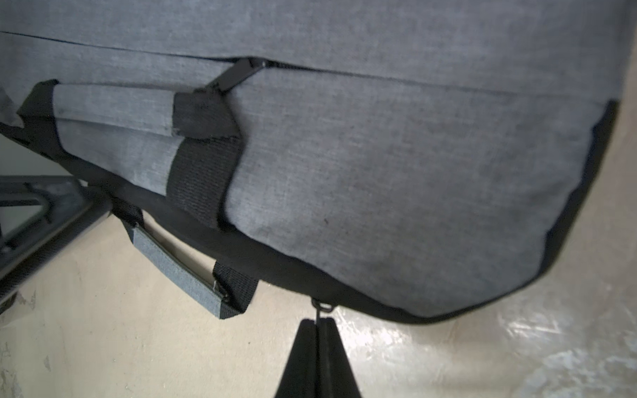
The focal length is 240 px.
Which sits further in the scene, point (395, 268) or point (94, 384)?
point (94, 384)

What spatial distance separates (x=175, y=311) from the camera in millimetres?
189

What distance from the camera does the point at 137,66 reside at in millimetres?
139

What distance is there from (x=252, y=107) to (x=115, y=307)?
23.9 cm

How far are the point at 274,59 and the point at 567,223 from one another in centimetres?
13.2

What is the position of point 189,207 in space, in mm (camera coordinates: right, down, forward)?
(-64, 4, 116)

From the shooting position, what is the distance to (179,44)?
0.127m

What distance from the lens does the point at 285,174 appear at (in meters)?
0.105

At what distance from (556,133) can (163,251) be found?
0.231 m

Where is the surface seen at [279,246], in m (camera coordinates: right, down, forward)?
(-0.019, 0.021, 0.113)

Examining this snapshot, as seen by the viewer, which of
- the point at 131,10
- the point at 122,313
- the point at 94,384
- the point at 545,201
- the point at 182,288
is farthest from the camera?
the point at 94,384

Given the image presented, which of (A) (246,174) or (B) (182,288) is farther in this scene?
(B) (182,288)

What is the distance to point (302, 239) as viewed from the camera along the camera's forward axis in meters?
0.109

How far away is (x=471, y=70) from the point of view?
84mm

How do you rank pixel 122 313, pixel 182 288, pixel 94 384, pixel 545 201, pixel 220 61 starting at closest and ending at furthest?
pixel 545 201
pixel 220 61
pixel 182 288
pixel 122 313
pixel 94 384

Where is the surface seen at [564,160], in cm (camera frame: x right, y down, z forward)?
(8.4, -1.2, 8.2)

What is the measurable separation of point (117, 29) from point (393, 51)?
17.1 cm

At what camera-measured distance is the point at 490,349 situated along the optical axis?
0.349 feet

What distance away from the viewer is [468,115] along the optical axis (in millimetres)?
86

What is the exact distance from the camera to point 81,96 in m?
0.142

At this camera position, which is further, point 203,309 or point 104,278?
point 104,278

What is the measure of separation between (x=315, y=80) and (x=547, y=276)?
0.400 ft

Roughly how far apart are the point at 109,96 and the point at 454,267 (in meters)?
0.195
